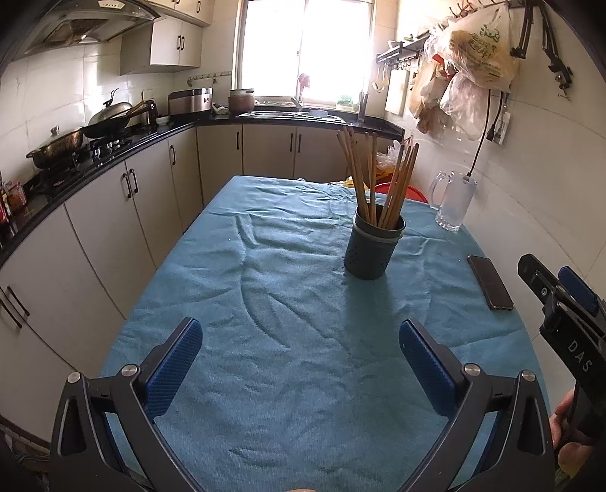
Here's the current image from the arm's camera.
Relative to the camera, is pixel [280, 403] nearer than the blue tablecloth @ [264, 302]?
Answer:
Yep.
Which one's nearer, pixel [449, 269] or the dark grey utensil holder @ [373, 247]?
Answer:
dark grey utensil holder @ [373, 247]
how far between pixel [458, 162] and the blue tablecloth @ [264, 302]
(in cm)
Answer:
90.7
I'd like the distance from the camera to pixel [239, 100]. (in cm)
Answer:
151.3
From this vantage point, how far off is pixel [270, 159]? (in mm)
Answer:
1501
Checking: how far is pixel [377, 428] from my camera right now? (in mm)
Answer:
188
